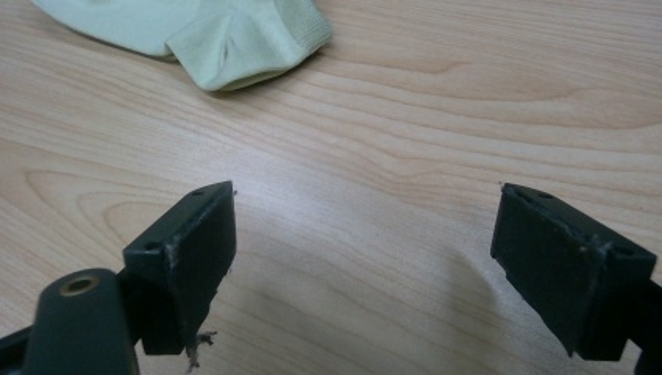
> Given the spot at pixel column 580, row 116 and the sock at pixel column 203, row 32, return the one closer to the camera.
The spot at pixel column 580, row 116.
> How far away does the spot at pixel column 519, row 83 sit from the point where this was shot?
Approx. 15.4 cm.
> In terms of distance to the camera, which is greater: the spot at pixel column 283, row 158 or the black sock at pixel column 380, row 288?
Not in frame.
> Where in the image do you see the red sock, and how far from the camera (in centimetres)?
No red sock in this image.
